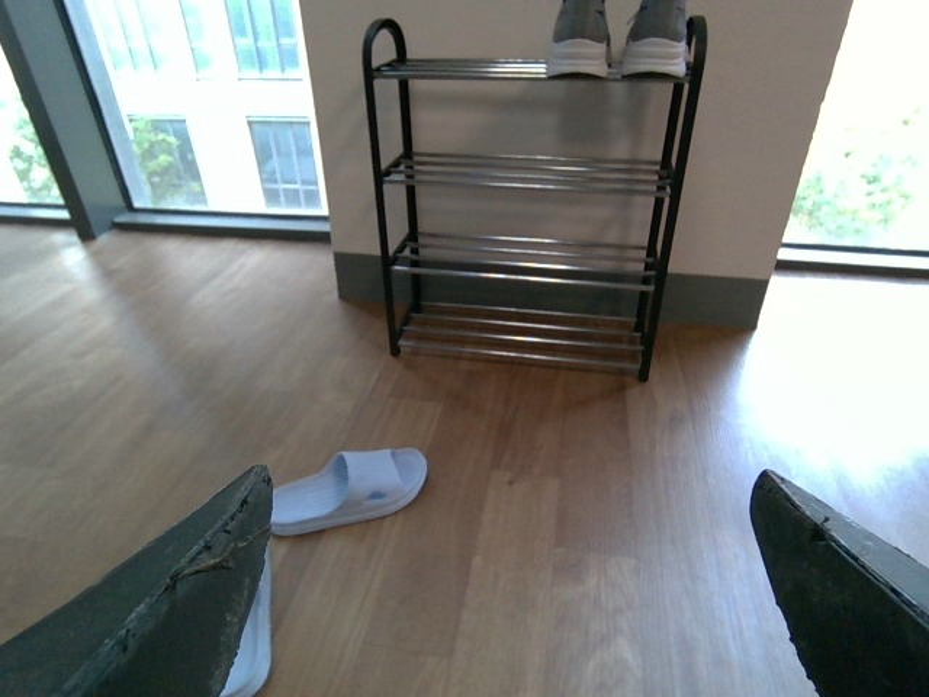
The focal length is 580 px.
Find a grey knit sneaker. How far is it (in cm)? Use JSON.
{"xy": [582, 32], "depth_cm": 77.1}
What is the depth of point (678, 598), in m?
0.673
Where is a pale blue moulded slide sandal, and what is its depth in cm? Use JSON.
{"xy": [366, 485], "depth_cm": 78.7}
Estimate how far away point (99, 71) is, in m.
1.495
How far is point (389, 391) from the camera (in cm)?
101.5
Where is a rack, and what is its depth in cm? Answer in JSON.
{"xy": [588, 340], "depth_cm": 115.8}
